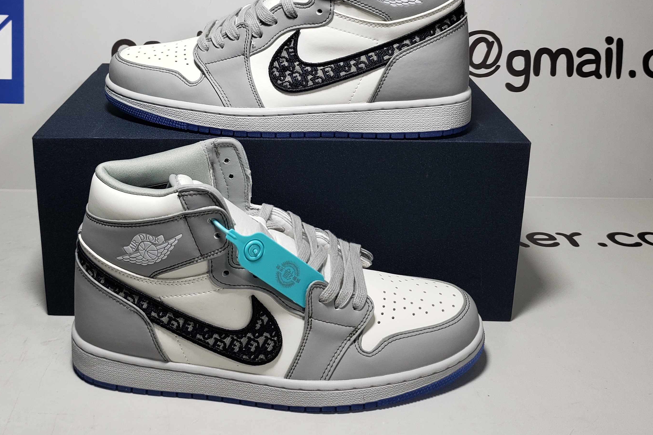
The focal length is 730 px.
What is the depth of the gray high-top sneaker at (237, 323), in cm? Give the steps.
Edge pixels: (74, 270), (481, 318)
Physical span across the view ~ 28.0 cm
Span in pixels = sqrt((481 - 74)**2 + (318 - 270)**2) = 410 px
Depth = focal length * physical span / span in pixels = 730 * 28.0 / 410 = 49.9 cm
